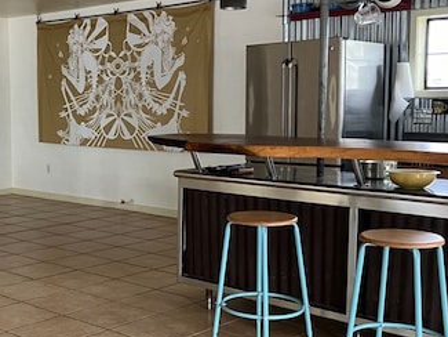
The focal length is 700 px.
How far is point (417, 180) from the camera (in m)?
3.492
